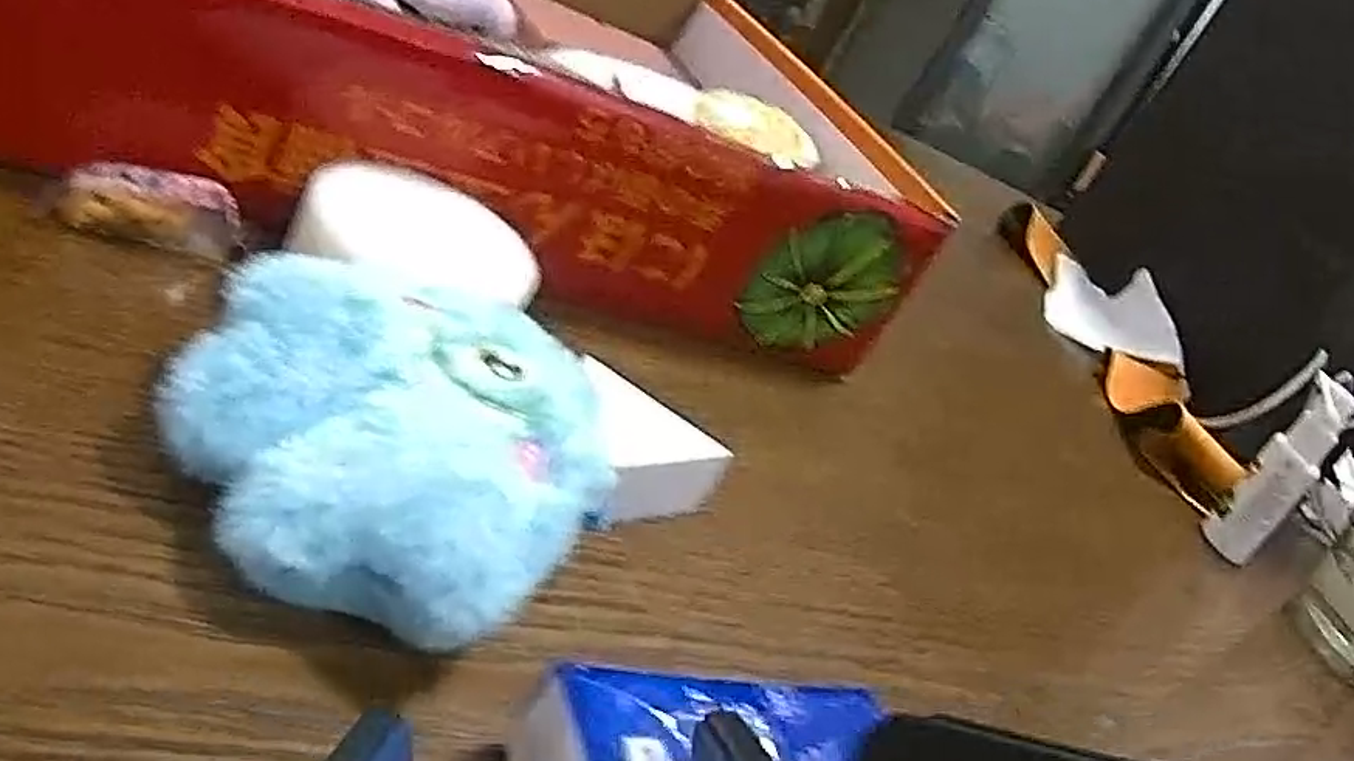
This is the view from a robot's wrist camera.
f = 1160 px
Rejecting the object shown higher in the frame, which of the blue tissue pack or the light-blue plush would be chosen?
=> The blue tissue pack.
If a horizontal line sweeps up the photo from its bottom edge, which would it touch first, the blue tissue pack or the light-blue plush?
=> The blue tissue pack.
